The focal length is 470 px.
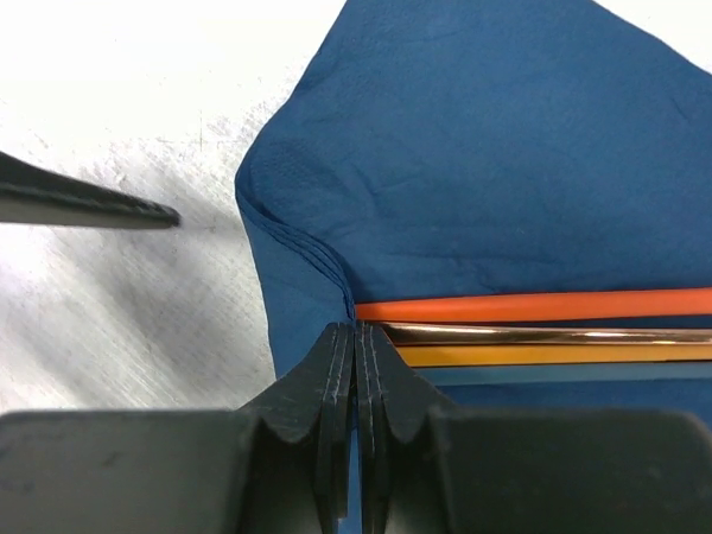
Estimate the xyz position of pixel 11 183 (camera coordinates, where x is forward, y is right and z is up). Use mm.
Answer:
(106, -79, 19)

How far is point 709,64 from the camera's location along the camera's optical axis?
13.2cm

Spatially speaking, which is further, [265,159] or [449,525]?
[265,159]

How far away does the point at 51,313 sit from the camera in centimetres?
21.5

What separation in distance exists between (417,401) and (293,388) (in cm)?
2.4

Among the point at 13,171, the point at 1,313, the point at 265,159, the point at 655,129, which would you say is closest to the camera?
the point at 13,171

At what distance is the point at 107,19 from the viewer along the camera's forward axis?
18.6 cm

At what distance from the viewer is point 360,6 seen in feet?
0.513

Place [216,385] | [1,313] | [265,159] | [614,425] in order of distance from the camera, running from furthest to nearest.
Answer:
[1,313] > [216,385] > [265,159] > [614,425]

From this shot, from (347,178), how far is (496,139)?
51 mm

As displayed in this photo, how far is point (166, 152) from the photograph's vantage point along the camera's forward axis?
18.6 cm

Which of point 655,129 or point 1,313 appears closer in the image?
point 655,129

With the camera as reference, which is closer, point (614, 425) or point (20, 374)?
point (614, 425)

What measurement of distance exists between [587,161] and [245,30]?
0.418 ft

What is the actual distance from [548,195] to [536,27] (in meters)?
0.051

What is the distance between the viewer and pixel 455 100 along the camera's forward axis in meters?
0.151

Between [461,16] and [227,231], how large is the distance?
0.113m

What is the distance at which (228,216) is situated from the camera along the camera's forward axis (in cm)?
18.2

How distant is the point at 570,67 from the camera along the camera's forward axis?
0.141 meters

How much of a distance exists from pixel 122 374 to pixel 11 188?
0.124m

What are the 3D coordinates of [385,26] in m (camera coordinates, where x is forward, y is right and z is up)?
(0.155, 0.010, 0.080)

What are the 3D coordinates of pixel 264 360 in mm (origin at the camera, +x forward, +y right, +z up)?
(186, -37, -37)

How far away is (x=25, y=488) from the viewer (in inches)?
1.18
